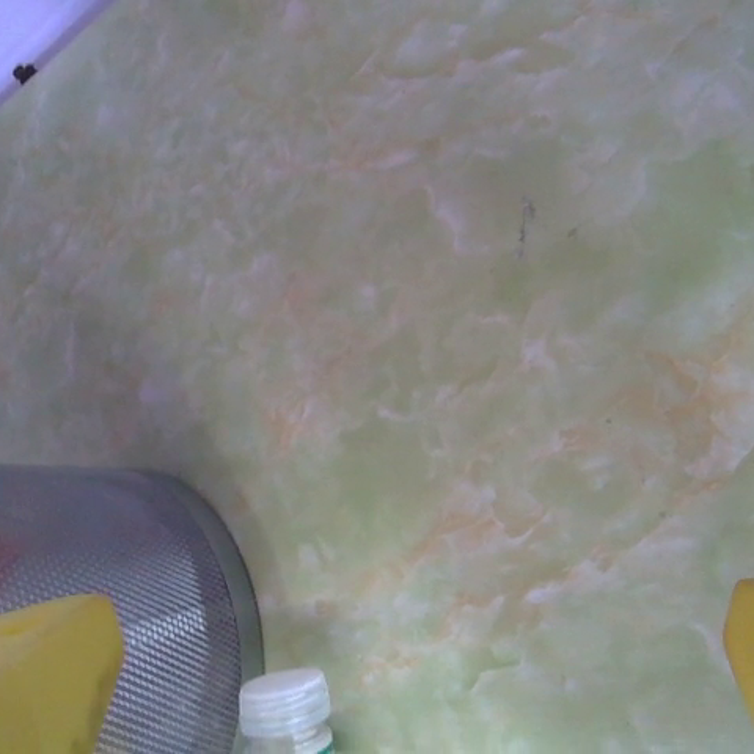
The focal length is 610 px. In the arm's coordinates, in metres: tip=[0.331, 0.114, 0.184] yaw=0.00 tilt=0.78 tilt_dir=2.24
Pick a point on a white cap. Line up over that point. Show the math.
White cap: at (285, 702)
Where the gripper would land: (651, 523)
Gap right in the image ≈ -0.152 m
Gap up in the image ≈ -0.079 m
Image right, in the arm's axes = (cos(yaw), sin(yaw)) = (cos(0.00), sin(0.00)) = (1.000, 0.000)
Image up, in the arm's axes = (-sin(yaw), cos(yaw)) = (0.000, 1.000)
Move = gap right * image right + gap up * image up = -0.152 * (1.000, 0.000) + (-0.079) * (0.000, 1.000) = (-0.152, -0.079) m
Goal = tip + move = (0.331, 0.114) + (-0.152, -0.079) = (0.179, 0.035) m
Length of the move = sqrt((-0.152)^2 + (-0.079)^2) = 0.171 m
Lined up before the move (within 0.02 m)? 0.171 >= 0.02, so no
